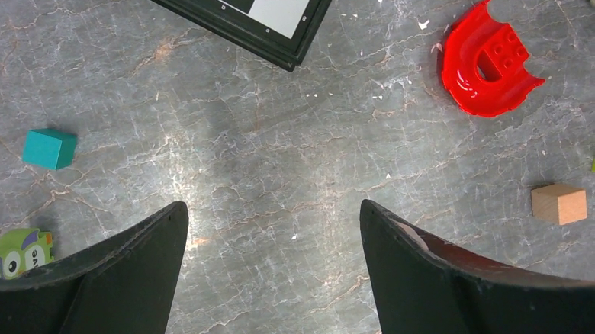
To get my fingers lined up with the green brick at (49,144), which way and how far do I move sideways in cm?
Answer:
Left: 17.0 centimetres
To get my fingers lined up with the wooden cube at (558,199), which way and how far do I move sideways in cm?
Answer:
Right: 26.9 centimetres
How far does the camera sit from the green brick at (49,144) in cm?
Answer:
24.9 centimetres
The wooden cube at (558,199): how far in front of the fingers, along the direction the hand points in cm?
Answer:
9.0 centimetres
